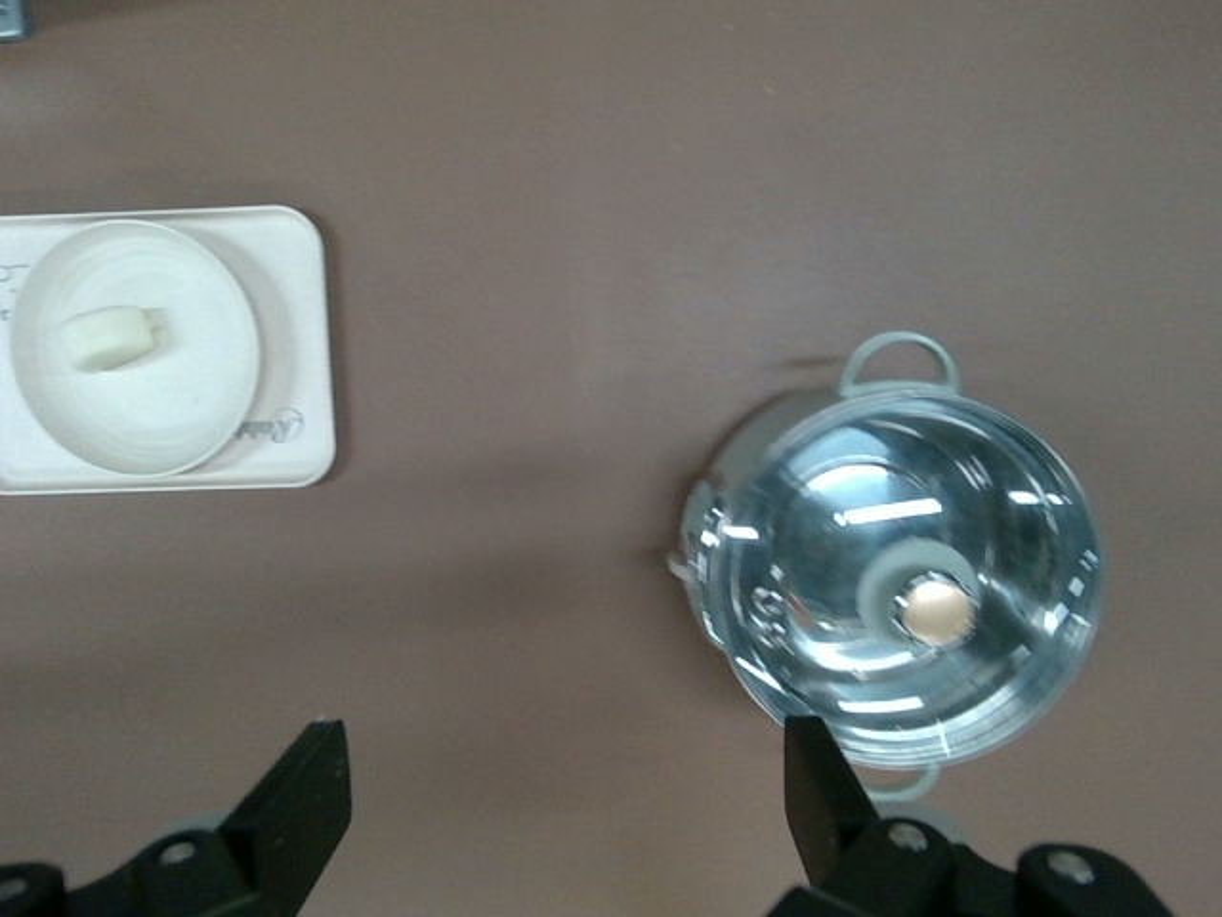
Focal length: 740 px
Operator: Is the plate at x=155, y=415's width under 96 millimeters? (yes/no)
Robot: No
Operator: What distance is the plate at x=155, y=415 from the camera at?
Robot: Roughly 59.8 centimeters
